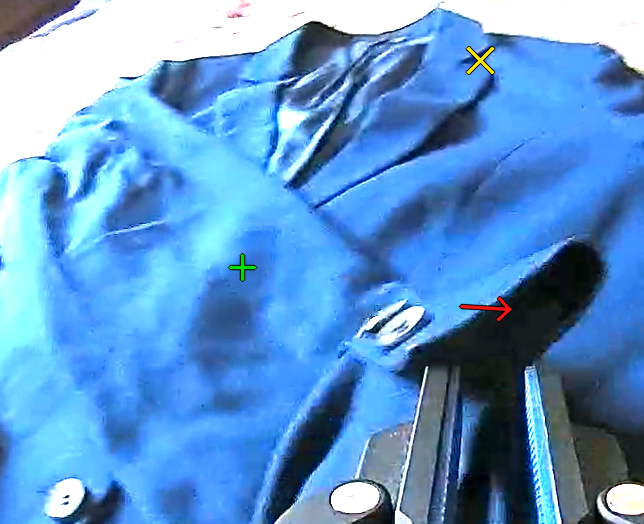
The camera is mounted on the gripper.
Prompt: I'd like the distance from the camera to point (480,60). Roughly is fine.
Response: Roughly 38cm.

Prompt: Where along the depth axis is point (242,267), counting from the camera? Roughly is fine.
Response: Roughly 26cm.

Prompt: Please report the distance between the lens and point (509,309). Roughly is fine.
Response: Roughly 13cm.

